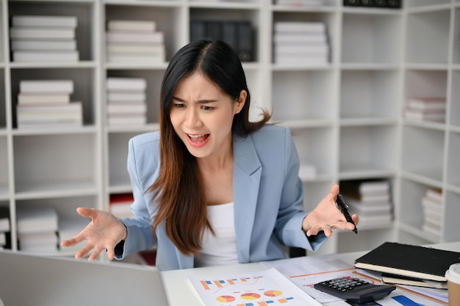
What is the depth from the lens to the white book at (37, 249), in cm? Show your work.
Edges: (20, 248), (58, 249)
Physical span across the view: about 20.6 cm
Span in the image = sqrt((58 - 20)^2 + (249 - 248)^2) = 38 px
Focal length: about 560 px
Distance from the camera = focal length * physical span / span in the image = 560 * 20.6 / 38 = 303.6 cm
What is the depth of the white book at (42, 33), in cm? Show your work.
Edges: (10, 33), (75, 33)
Physical span across the view: about 33.7 cm
Span in the image = 75 - 10 = 65 px
Distance from the camera = focal length * physical span / span in the image = 560 * 33.7 / 65 = 290.3 cm
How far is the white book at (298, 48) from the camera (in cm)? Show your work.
Edges: (274, 47), (328, 47)
Physical span across the view: about 32.4 cm
Span in the image = 328 - 274 = 54 px
Distance from the camera = focal length * physical span / span in the image = 560 * 32.4 / 54 = 336.0 cm
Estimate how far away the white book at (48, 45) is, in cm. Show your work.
Edges: (11, 45), (76, 45)
Physical span across the view: about 34.1 cm
Span in the image = 76 - 11 = 65 px
Distance from the camera = focal length * physical span / span in the image = 560 * 34.1 / 65 = 293.8 cm
